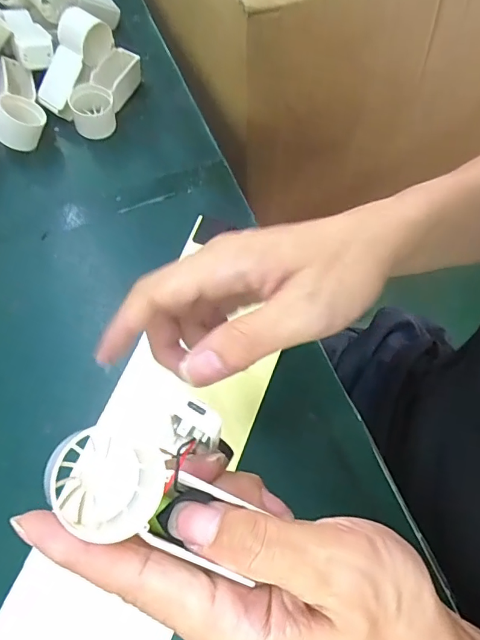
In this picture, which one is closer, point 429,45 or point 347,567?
point 347,567

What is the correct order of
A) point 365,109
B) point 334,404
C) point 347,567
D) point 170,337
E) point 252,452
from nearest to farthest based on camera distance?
point 347,567, point 170,337, point 252,452, point 334,404, point 365,109

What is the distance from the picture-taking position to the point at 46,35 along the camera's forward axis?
0.460m

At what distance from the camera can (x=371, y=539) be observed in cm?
17.1

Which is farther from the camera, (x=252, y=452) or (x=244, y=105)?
(x=244, y=105)

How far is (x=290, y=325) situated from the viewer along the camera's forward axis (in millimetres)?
213

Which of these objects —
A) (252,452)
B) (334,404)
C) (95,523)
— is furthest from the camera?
(334,404)

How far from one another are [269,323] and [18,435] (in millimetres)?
243

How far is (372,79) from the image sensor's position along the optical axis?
480mm

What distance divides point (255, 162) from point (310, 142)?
0.226ft

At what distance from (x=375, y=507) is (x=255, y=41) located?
38.6 cm

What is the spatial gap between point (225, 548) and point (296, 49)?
0.410 m

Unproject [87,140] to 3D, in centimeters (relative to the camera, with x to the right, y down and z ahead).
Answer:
(-15.1, -17.8, 46.1)

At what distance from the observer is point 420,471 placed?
0.404m

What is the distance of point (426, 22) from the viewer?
42.6cm

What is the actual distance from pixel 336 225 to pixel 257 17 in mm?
237

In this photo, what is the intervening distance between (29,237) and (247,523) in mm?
336

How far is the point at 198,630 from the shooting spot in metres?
0.161

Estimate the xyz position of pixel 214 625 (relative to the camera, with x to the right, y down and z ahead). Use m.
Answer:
(-0.009, 0.105, 0.161)

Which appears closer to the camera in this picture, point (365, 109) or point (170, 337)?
point (170, 337)

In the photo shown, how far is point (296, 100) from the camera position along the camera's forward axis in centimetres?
48.5

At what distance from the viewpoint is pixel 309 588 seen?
162 mm

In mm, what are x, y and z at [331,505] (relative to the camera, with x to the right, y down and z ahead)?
(64, 128, 322)
